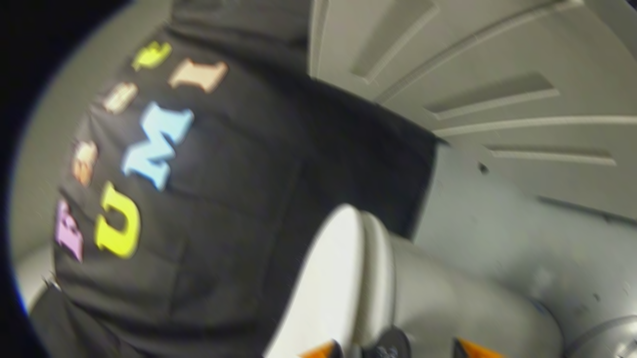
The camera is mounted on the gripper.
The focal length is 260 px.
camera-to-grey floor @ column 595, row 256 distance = 25.2 centimetres
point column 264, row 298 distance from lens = 96.7 centimetres
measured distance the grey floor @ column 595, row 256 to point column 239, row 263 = 111.3 centimetres
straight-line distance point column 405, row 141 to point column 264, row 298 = 99.2 centimetres
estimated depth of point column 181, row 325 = 89.3 centimetres
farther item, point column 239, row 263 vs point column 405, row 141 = point column 405, row 141
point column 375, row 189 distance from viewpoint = 110.2 centimetres
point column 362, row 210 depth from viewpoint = 108.0 centimetres
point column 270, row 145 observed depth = 107.1 centimetres
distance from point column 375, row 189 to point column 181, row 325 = 110.9 centimetres
